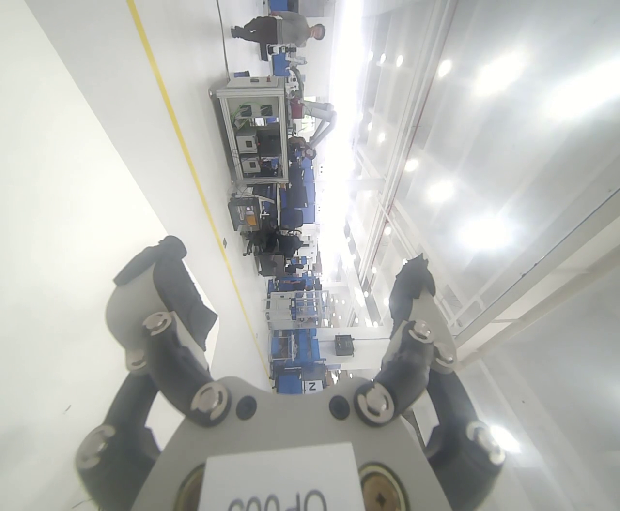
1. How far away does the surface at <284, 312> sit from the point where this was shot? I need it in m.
6.141
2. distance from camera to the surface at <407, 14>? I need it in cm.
439.0
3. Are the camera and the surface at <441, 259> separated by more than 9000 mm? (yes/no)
No.
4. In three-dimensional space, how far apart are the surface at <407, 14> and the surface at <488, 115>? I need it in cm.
295.8
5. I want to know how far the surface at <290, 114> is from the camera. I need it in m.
3.269
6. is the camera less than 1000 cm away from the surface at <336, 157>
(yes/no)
Yes.
